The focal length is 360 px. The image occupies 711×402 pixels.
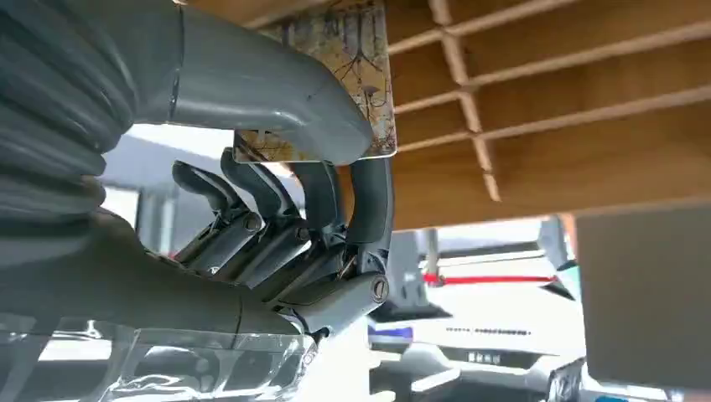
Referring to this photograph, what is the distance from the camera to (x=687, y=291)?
0.757 ft

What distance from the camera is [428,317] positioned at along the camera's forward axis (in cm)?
152.4

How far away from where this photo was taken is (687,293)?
0.230 m

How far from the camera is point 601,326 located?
0.822 feet

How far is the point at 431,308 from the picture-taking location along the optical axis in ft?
5.127

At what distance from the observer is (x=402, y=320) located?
141.6cm
